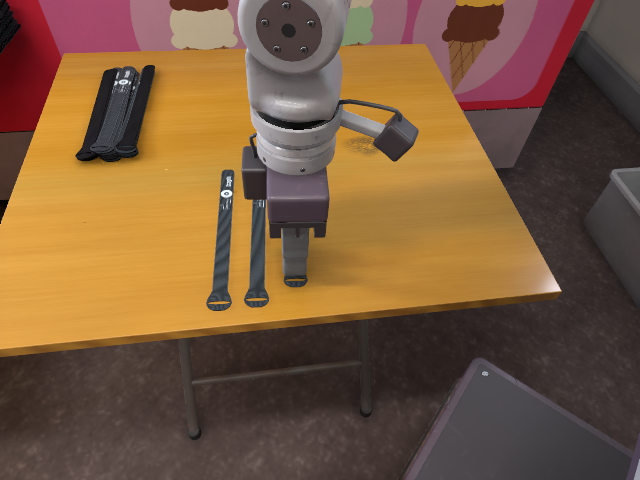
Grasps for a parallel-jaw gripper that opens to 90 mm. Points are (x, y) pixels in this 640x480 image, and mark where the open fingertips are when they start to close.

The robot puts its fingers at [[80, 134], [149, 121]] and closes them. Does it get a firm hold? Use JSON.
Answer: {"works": true}

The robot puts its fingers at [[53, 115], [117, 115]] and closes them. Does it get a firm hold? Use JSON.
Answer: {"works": false, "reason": "finger_hits_object"}

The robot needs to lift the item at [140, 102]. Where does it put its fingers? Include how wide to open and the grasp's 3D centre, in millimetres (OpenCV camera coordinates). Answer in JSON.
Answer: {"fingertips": [[84, 117], [152, 110]], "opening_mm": 90, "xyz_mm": [-279, -175, 652]}

